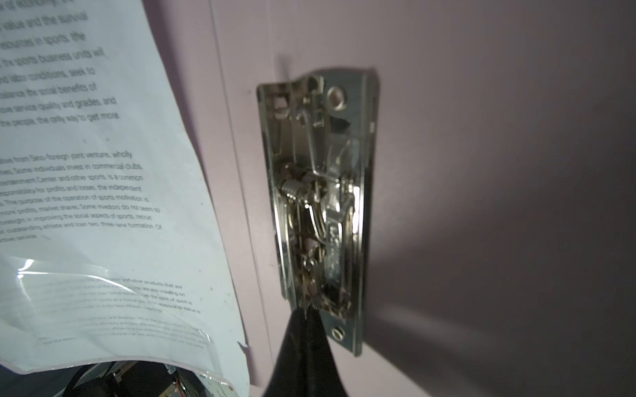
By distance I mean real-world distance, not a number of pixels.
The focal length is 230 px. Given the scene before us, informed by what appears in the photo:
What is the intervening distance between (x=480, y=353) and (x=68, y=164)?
193 mm

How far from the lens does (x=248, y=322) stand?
148 millimetres

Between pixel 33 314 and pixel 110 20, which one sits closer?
pixel 110 20

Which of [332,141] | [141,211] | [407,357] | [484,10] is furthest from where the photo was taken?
[141,211]

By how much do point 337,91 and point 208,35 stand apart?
0.051 meters

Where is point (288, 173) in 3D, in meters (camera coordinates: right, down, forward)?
(-0.010, -0.008, 0.076)

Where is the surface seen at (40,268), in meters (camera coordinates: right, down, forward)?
(-0.201, 0.048, 0.158)

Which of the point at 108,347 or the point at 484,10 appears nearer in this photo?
the point at 484,10

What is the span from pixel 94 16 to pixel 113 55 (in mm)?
12

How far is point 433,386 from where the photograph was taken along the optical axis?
0.087 m

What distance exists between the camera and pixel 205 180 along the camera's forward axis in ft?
0.348

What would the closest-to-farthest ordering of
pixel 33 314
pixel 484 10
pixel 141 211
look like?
pixel 484 10 < pixel 141 211 < pixel 33 314

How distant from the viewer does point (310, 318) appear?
8.9 cm

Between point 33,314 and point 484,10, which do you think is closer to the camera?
point 484,10

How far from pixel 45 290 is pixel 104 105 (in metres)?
0.176

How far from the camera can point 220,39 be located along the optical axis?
74mm

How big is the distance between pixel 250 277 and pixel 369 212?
0.081 m

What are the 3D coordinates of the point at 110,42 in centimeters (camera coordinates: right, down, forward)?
(-7.9, -5.6, 8.2)

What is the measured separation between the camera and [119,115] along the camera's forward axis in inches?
3.80

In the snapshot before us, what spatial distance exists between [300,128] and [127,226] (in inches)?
4.98

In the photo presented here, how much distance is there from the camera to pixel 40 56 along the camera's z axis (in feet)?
0.290

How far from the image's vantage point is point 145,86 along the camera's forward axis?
0.290 feet

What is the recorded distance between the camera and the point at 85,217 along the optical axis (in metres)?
0.130
